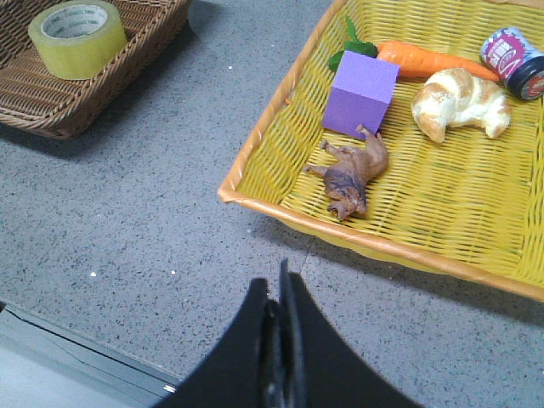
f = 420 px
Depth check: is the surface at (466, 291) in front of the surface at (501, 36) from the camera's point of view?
yep
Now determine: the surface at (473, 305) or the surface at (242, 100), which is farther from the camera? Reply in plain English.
The surface at (242, 100) is further.
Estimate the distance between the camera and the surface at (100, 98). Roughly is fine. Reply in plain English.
Depth: 48 cm.
